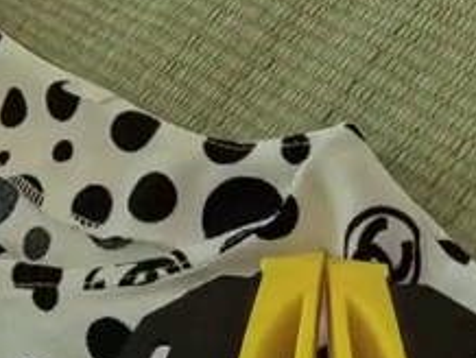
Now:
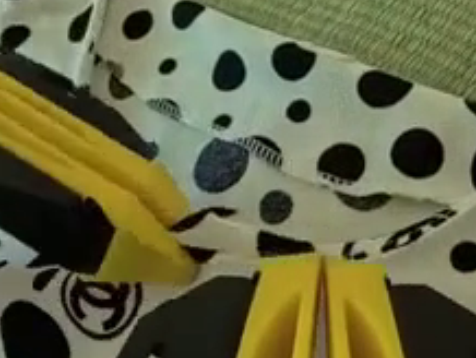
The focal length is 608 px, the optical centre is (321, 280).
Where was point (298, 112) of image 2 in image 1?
[61, 152]
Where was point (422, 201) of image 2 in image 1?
[156, 245]
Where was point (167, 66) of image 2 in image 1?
out of view
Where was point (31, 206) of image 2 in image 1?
moved
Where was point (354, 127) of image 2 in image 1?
[105, 169]
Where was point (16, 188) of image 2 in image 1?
moved
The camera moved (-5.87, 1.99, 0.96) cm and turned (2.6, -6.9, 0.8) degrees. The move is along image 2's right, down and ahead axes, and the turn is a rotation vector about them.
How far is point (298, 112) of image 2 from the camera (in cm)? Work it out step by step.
Same point in image 1: (61, 152)
Lens distortion: too large to triangulate
Estimated depth ≈ 20.8 cm
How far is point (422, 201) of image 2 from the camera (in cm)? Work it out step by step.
Same point in image 1: (156, 245)
Lens distortion: small
Without the rotation = (156, 245) rotated by (-2.6, 6.9, -0.8) degrees = (232, 275)
Shift in x = 232 - 422 = -190 px
Pixels from centre = 232 - 321 = -89 px
Depth = (focal length * move right - pixels from centre * move ahead) / shift = (608 * (-5.87) - (-89) * 0.96) / (-190) = (-3568.96 - (-85.44)) / (-190) = -3483.52 / (-190) = 18.3 cm
